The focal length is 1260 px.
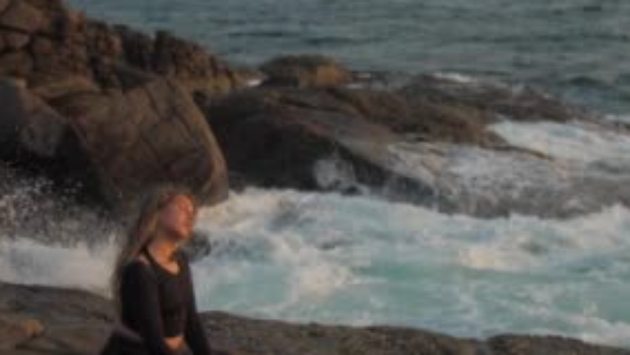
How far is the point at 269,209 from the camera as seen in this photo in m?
18.5

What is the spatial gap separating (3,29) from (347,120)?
769 centimetres

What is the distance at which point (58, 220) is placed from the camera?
16.7 m

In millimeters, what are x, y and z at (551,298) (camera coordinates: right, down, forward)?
(2684, 1370, 14538)

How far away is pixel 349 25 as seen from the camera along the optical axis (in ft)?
162

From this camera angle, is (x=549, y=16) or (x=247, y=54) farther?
(x=549, y=16)

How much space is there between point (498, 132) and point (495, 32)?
2363 centimetres

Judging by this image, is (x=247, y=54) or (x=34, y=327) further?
(x=247, y=54)

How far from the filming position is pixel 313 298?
48.0 ft

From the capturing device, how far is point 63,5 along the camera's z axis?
87.1 feet

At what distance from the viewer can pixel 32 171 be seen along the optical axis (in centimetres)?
1695

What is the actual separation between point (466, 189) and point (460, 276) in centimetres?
433

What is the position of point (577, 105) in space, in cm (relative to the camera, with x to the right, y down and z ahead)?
(643, -177, 3103)

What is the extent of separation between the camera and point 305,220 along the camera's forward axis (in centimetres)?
1781

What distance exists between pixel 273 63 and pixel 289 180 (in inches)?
388

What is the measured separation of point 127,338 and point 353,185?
41.2 ft

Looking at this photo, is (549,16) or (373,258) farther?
(549,16)

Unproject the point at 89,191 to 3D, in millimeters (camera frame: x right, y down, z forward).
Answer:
(-3047, 196, 16954)

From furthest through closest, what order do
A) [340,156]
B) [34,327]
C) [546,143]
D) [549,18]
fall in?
1. [549,18]
2. [546,143]
3. [340,156]
4. [34,327]

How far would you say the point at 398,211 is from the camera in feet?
60.3

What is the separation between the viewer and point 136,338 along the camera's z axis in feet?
23.1

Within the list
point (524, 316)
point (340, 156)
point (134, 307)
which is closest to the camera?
point (134, 307)

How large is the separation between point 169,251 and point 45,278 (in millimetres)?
8607
